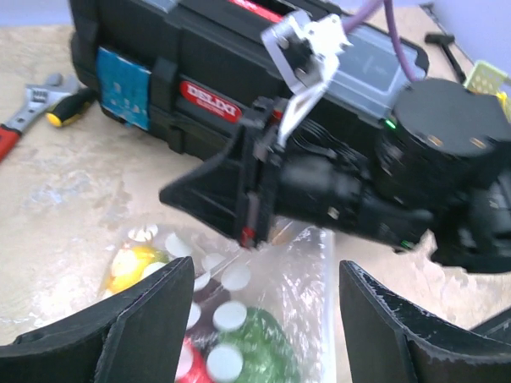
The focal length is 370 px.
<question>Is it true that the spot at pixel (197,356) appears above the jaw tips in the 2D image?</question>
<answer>no</answer>
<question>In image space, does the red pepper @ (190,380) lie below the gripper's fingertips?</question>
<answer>yes</answer>
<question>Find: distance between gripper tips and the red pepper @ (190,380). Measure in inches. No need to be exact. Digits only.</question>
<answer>11</answer>
